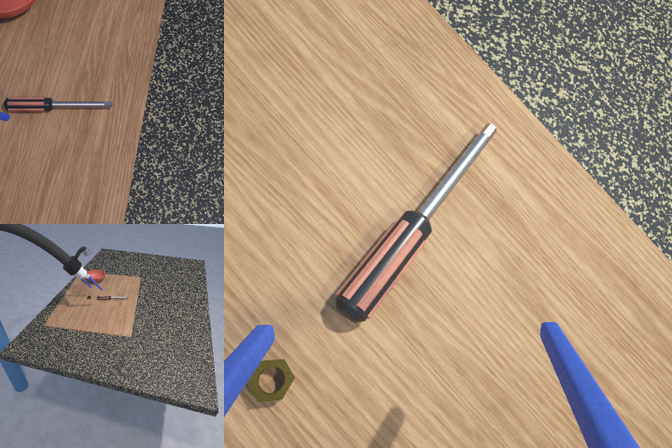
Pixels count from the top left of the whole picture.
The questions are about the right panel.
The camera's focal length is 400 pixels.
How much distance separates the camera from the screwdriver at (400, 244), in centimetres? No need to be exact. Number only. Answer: 19
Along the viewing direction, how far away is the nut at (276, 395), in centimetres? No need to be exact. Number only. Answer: 16
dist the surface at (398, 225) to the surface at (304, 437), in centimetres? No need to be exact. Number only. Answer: 10
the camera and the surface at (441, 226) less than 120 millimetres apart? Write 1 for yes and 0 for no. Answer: 0
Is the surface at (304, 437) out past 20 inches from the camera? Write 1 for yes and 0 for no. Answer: 0
